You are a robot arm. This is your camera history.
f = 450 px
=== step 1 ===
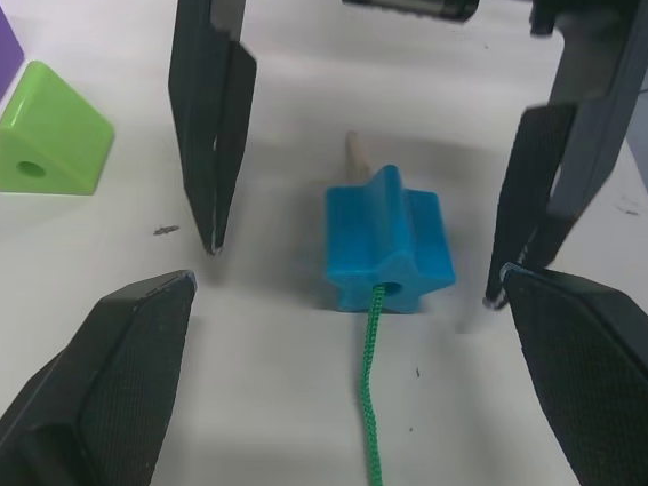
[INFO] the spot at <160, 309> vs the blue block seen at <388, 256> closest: The spot at <160, 309>
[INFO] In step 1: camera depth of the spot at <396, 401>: 11 cm
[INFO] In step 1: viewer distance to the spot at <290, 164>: 15 cm
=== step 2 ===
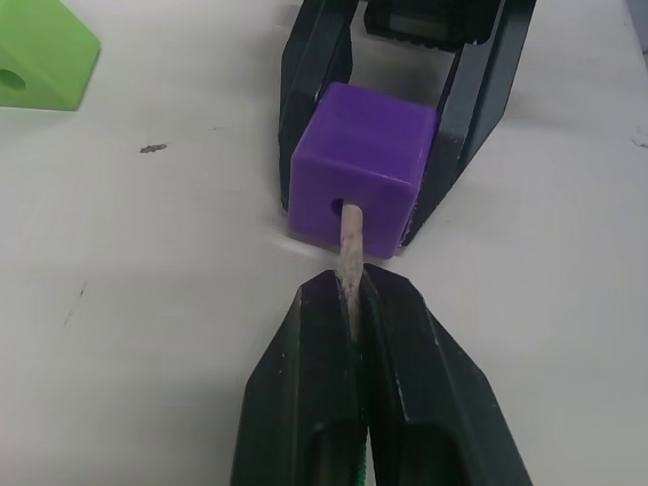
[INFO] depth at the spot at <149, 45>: 15 cm
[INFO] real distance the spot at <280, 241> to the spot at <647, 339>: 9 cm
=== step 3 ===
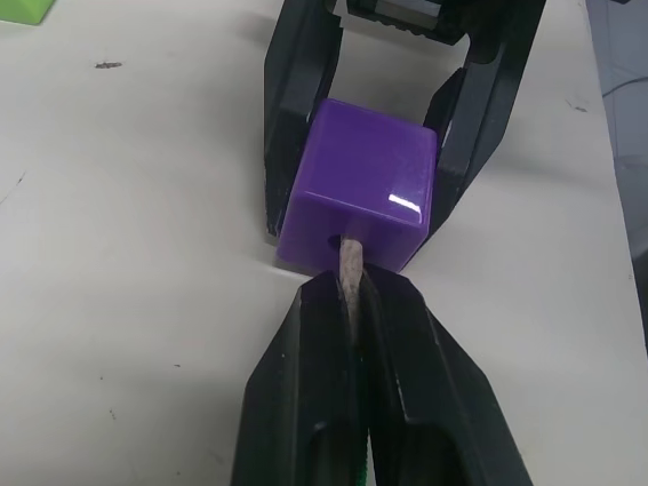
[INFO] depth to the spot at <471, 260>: 11 cm
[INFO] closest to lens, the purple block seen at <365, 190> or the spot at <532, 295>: The purple block seen at <365, 190>
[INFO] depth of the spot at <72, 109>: 12 cm
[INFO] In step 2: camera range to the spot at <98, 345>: 10 cm
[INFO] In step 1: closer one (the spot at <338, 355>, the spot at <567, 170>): The spot at <567, 170>
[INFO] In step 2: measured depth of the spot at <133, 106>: 13 cm
